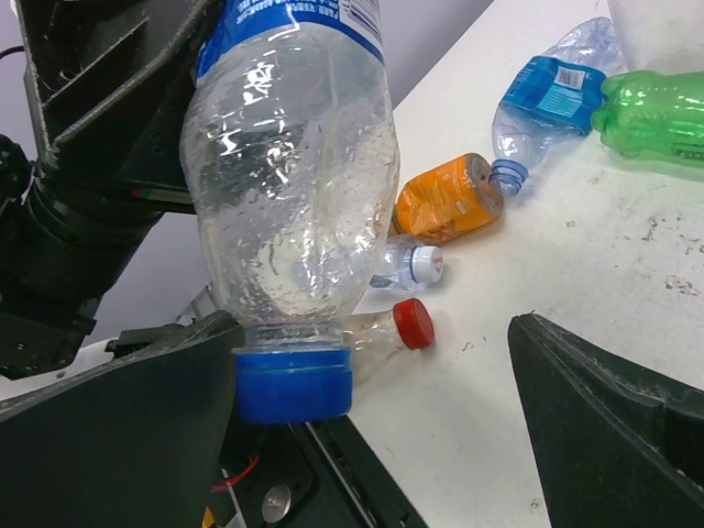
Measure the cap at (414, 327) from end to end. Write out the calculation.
Physical size ≈ 3.9 cm
Opposite edges: (406, 301), (422, 348)
Size in pixels = √((422 - 406)² + (348 - 301)²) = 50 px
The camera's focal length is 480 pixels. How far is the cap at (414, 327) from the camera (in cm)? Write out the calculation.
Distance = focal length × physical size / size in pixels = 480 × 3.9 / 50 = 37.4 cm
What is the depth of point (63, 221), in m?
0.222
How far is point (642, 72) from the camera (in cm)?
35.2
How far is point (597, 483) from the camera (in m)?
0.090
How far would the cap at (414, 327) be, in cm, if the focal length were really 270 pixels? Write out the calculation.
Distance = focal length × physical size / size in pixels = 270 × 3.9 / 50 = 21.1 cm
